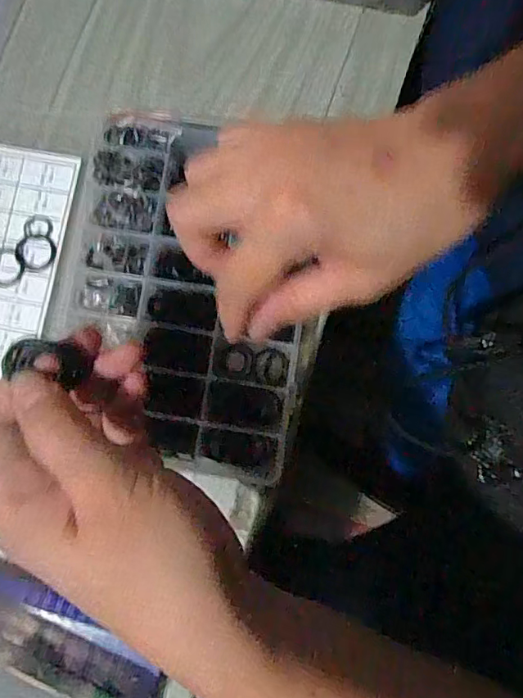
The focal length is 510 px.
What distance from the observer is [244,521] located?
0.29 metres

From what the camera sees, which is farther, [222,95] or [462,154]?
[222,95]

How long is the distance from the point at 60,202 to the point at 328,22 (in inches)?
7.96

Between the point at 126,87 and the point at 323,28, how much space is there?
130mm

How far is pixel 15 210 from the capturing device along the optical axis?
11.97 inches

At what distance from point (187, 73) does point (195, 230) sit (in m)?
0.16

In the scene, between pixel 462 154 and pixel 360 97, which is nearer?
pixel 462 154

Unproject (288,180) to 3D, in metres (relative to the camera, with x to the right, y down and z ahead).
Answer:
(0.009, -0.060, 0.179)

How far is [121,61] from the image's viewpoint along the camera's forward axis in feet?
1.02

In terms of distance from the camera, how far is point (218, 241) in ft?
0.69

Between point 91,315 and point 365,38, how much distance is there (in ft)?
0.79

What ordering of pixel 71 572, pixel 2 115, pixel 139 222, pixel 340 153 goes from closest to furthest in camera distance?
pixel 71 572 → pixel 340 153 → pixel 139 222 → pixel 2 115

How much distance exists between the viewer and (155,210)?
276 mm

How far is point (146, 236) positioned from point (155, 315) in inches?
1.71

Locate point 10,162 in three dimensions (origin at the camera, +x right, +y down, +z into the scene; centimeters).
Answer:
(-15.6, -11.5, 30.7)

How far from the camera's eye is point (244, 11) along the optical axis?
0.32 meters

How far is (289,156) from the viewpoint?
182 mm

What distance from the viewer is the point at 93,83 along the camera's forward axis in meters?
0.31

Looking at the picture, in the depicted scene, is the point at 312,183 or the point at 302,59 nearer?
the point at 312,183

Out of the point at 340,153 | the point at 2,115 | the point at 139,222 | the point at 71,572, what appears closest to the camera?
the point at 71,572

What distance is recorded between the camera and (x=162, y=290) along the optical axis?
0.904 ft

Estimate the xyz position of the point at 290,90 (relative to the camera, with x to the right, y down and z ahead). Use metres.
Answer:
(0.018, -0.162, 0.316)
